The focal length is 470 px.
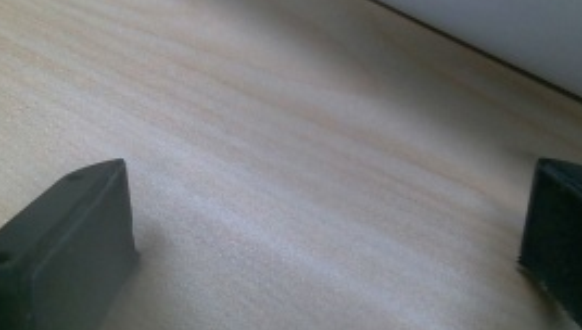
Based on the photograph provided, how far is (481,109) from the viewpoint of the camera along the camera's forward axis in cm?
11.9

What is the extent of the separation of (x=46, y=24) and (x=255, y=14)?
5.9 centimetres

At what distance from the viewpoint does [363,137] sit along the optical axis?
115 millimetres

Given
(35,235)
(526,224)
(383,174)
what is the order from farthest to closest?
(383,174) > (526,224) > (35,235)

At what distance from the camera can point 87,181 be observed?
7.8 centimetres

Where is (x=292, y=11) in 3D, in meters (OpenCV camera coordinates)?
(0.000, -0.044, 0.134)

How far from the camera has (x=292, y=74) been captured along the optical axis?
0.124 metres

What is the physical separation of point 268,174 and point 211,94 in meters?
0.027

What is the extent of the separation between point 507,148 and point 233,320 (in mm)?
75

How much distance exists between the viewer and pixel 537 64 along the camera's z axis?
118 mm

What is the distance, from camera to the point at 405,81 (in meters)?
0.123

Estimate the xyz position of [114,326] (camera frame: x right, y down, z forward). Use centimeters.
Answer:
(-3.6, 3.3, 9.5)

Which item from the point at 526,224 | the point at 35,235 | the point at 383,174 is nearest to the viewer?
the point at 35,235

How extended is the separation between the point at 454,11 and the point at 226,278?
8.6 centimetres

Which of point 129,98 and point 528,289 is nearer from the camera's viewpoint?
point 528,289

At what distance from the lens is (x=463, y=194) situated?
0.357 feet

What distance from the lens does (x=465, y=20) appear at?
12.0 centimetres

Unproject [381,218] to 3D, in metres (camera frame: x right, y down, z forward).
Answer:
(0.020, 0.012, 0.106)

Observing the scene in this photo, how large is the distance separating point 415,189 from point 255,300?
0.044 metres

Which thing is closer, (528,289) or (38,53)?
(528,289)

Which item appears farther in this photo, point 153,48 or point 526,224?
point 153,48

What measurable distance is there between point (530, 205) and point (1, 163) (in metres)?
0.116

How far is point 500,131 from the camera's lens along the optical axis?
0.116m
